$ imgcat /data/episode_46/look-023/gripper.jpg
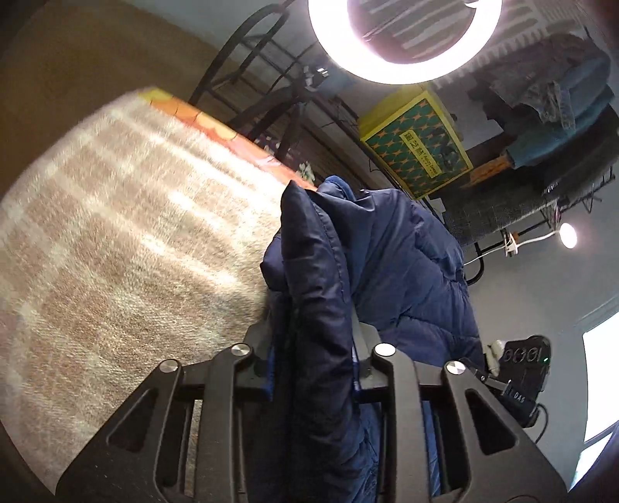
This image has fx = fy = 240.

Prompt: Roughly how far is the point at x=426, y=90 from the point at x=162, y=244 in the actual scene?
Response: ~72.3 cm

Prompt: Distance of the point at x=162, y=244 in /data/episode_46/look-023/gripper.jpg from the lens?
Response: ~11.2 cm

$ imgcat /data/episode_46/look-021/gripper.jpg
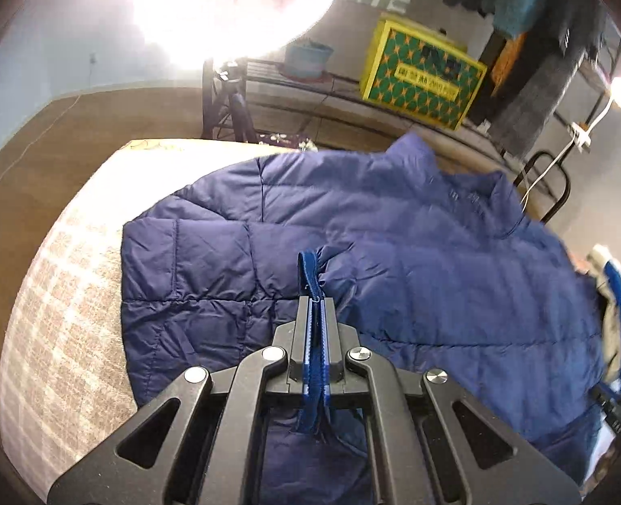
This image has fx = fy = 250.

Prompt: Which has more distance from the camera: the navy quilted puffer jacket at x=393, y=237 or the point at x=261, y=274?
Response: The navy quilted puffer jacket at x=393, y=237

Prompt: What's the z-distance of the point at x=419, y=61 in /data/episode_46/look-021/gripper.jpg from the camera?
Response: ~49.7 cm

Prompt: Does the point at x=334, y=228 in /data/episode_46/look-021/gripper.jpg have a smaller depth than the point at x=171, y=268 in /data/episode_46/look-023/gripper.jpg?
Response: No

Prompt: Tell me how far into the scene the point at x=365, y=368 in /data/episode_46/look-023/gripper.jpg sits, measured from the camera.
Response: ~7.1 cm

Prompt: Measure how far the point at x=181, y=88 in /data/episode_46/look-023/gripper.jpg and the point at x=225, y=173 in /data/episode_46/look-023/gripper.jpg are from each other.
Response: ~67.0 cm

